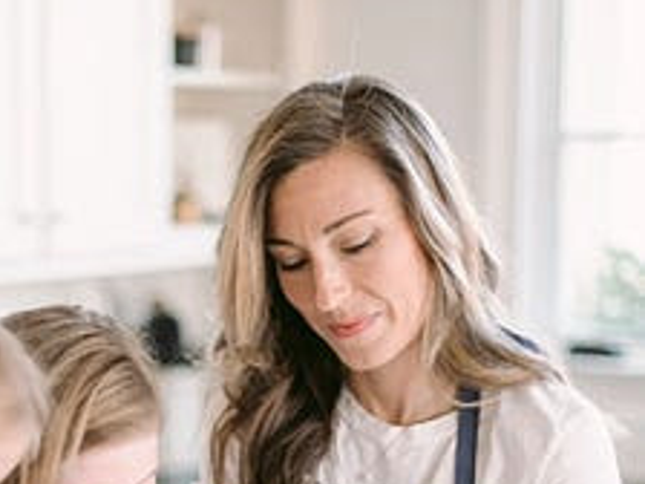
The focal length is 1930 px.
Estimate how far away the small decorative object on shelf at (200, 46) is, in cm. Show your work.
Edge pixels: (173, 46), (222, 46)
Real size ≈ 9.6 cm
Apparent size = 222 - 173 = 49 px
Depth = focal length × real size / apparent size = 1930 × 9.6 / 49 = 378.1 cm
